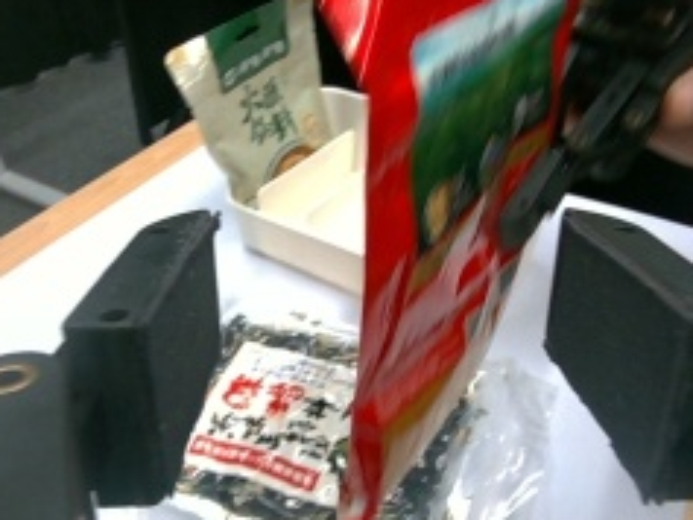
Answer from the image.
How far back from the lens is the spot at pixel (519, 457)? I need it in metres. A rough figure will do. About 0.36 metres.
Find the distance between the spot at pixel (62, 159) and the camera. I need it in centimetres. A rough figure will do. 196 centimetres or so.
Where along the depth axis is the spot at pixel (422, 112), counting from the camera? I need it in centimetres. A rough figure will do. Approximately 17 centimetres.
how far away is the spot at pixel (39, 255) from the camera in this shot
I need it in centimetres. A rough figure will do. 53 centimetres, roughly.
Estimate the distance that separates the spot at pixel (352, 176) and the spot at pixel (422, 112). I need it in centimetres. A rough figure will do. Straight line: 41 centimetres.
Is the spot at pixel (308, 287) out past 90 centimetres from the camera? nope
